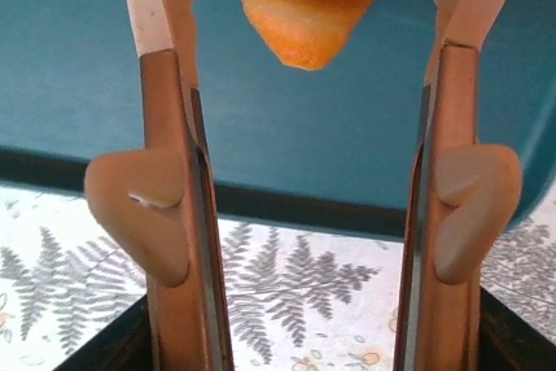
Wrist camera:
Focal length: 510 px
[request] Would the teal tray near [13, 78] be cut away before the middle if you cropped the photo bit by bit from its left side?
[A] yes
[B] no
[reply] [A]
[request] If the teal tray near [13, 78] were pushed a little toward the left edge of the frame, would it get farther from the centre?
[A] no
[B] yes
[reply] [B]
